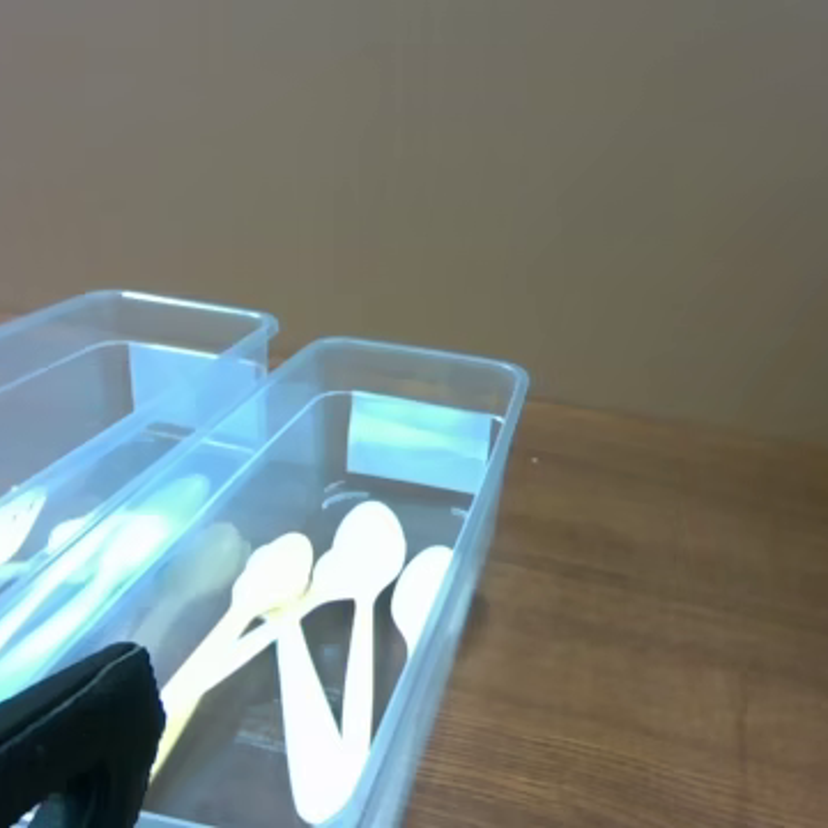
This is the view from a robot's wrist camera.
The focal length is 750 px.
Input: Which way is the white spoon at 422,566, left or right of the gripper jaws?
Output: Left.
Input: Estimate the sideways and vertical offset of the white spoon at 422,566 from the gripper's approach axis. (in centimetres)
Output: Left 5.2 centimetres, down 16.3 centimetres.
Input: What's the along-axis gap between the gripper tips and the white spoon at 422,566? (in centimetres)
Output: 24.6 centimetres.
